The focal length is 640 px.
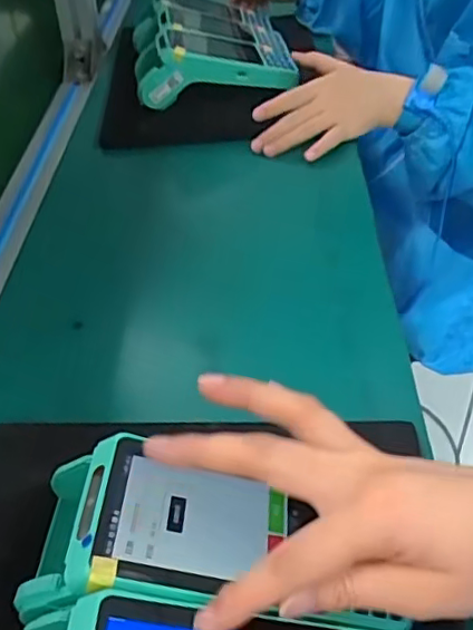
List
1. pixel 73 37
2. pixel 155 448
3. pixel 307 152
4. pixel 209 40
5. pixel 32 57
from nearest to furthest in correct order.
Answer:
pixel 155 448, pixel 307 152, pixel 209 40, pixel 73 37, pixel 32 57

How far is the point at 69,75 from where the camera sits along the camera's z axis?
2.585 ft

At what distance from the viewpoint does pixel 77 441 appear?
1.161ft

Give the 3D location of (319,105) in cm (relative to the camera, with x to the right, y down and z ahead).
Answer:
(8.0, -19.9, 64.2)

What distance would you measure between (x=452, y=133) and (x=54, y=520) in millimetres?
513

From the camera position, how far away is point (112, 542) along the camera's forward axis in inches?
10.05

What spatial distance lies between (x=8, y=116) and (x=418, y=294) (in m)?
1.104

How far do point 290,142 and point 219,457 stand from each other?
1.479 feet

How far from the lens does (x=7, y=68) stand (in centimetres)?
142.4

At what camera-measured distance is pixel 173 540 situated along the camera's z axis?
26.3 centimetres

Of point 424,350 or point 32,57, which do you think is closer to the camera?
point 424,350

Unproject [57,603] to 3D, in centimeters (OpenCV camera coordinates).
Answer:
(-7.3, 11.8, 25.1)

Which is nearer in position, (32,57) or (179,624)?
(179,624)

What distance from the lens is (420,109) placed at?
64.7 centimetres

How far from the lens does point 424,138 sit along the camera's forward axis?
65.4 cm

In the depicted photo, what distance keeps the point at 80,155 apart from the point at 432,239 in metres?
0.414

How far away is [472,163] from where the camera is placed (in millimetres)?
632

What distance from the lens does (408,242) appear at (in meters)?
0.808

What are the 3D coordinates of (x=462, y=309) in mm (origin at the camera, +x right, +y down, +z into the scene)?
(274, -5, 785)

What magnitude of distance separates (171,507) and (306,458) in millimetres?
67

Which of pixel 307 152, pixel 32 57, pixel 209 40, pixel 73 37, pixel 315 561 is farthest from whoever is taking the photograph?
pixel 32 57

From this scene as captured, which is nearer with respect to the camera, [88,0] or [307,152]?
[307,152]

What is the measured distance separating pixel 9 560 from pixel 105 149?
461mm
